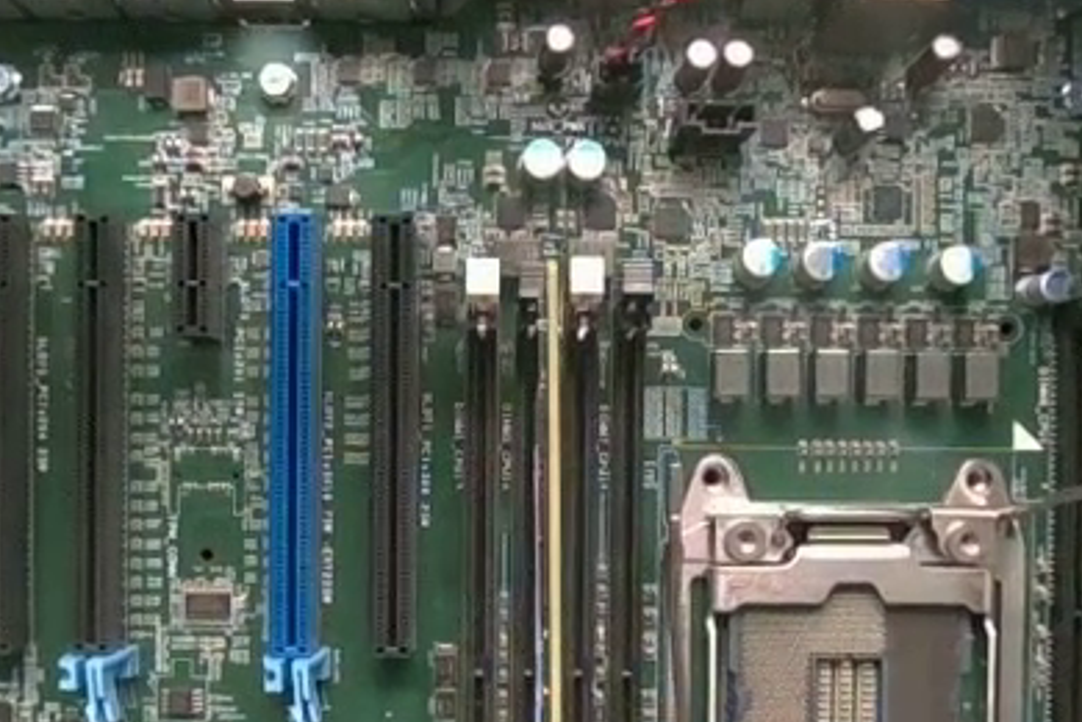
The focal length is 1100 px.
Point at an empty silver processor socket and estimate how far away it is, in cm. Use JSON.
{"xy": [844, 681], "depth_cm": 23.0}
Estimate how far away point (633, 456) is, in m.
0.23
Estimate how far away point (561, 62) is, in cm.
22.5
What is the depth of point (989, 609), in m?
0.23
